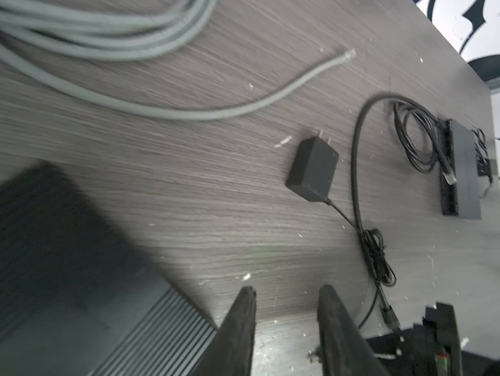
Q1. Along the approach axis only, how far from the fingertips to the black ribbed switch box at <49, 275>?
A1. About 0.017 m

Q2. The black ribbed switch box at <49, 275> — left of the gripper or not?
A2. Yes

